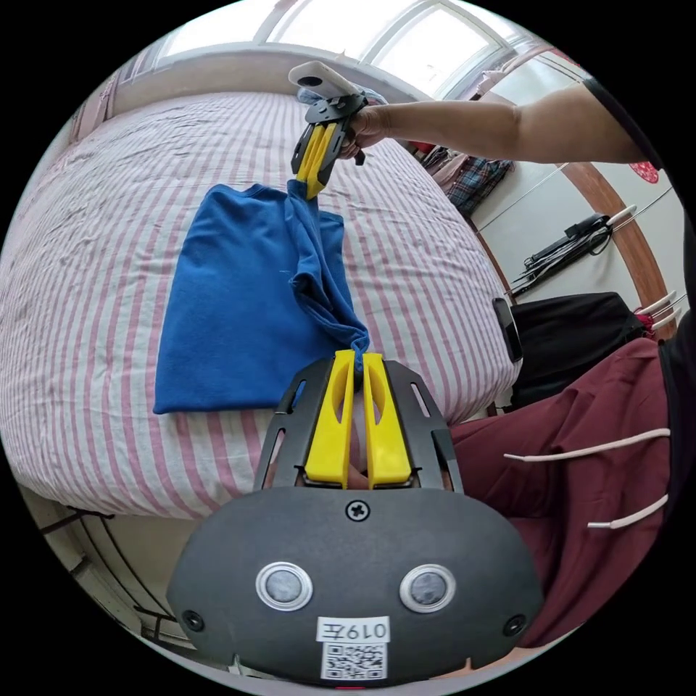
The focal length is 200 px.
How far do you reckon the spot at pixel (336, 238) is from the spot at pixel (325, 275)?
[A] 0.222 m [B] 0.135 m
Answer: B
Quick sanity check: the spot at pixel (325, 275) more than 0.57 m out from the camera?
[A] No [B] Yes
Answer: A
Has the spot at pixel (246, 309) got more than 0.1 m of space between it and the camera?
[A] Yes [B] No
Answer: A
